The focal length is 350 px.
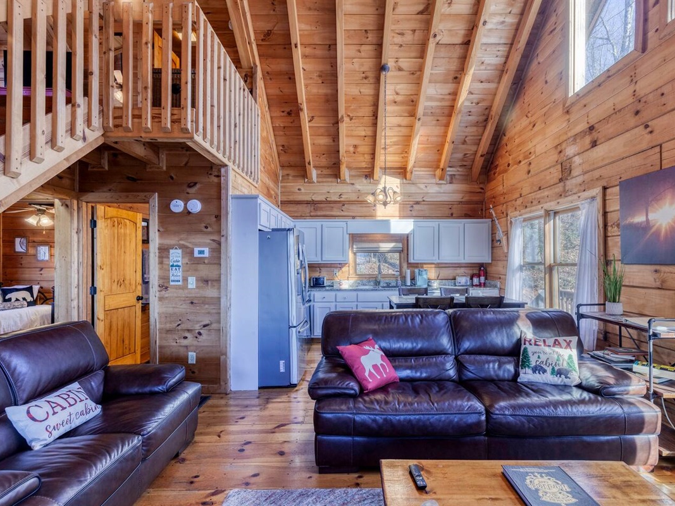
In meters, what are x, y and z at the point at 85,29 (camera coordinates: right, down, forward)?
(-2.17, -1.93, 3.14)

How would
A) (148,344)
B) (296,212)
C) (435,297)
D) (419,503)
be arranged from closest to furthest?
(419,503) → (435,297) → (148,344) → (296,212)

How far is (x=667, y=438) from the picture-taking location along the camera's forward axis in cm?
242

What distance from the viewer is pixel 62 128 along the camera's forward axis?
242cm

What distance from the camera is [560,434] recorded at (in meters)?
2.20

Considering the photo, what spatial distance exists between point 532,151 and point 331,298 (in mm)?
3741

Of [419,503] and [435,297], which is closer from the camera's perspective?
[419,503]

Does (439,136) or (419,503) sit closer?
(419,503)

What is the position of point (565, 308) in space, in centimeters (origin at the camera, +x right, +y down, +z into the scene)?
(278, 68, 420)

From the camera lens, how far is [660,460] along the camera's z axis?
2347mm

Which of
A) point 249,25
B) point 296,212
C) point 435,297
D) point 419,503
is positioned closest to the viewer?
point 419,503

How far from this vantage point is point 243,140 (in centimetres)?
418

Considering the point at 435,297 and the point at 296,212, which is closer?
the point at 435,297

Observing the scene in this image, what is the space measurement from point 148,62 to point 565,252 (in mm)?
4739

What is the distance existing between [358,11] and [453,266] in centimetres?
434

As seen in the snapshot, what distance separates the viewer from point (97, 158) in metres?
3.83

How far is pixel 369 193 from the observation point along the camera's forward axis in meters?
6.61

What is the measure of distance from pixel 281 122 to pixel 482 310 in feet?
14.6

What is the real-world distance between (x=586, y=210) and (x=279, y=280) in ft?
11.0

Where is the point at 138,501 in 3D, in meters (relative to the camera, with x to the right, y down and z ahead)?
(-1.17, 1.47, 2.13)

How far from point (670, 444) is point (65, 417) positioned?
3.85 m

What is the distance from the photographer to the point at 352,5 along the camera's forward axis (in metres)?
4.45

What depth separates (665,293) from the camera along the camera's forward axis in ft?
8.93
